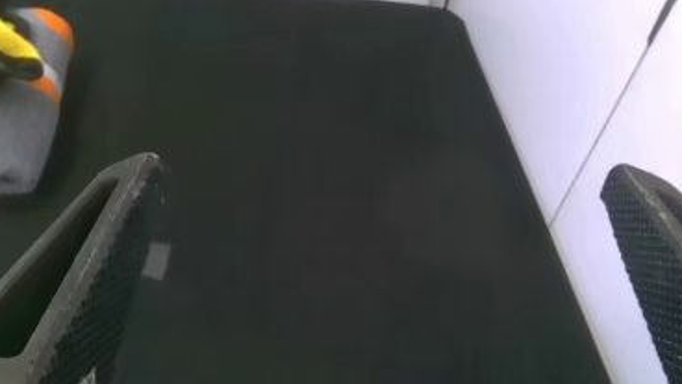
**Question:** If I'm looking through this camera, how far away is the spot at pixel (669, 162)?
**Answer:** ~15.0 in

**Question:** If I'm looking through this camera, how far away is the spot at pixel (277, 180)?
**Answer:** ~20.8 in

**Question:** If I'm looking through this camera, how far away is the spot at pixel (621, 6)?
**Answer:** ~17.3 in

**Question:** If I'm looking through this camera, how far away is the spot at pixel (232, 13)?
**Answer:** ~29.2 in

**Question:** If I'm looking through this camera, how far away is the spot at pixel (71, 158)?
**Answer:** ~20.1 in

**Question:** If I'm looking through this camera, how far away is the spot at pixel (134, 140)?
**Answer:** ~21.5 in

